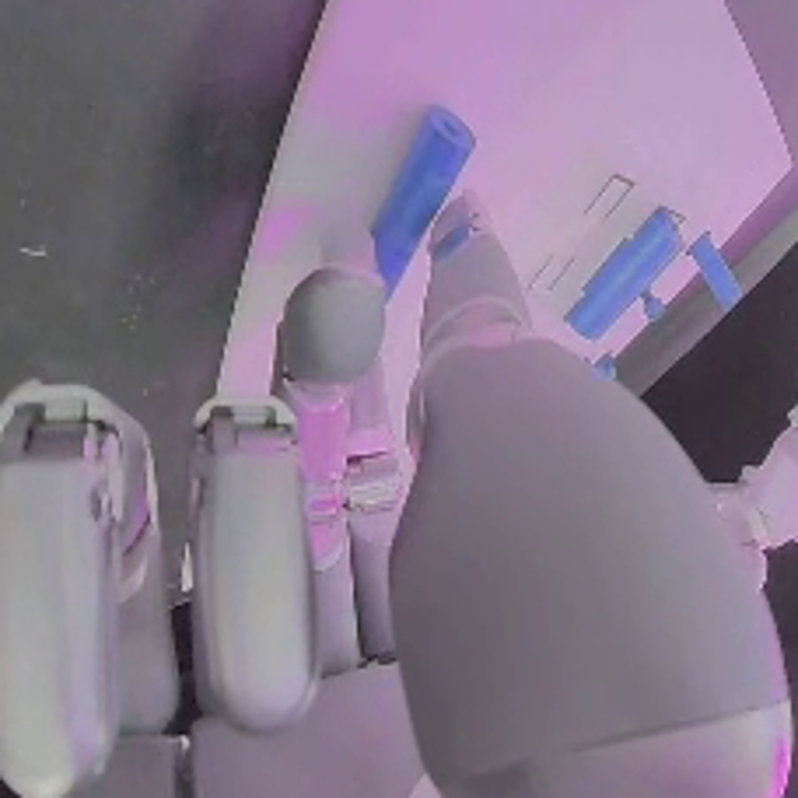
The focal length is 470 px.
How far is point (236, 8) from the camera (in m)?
0.07
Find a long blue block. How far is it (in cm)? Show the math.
Location: (628, 267)
Endpoints: (575, 330), (674, 222)
Span in the image = sqrt((674 - 575)^2 + (330 - 222)^2) = 147 px
Actual span: about 6.3 cm
Depth = focal length * actual span / span in the image = 470 * 6.3 / 147 = 20.1 cm
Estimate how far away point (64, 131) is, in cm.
7.1
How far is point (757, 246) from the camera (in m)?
0.46
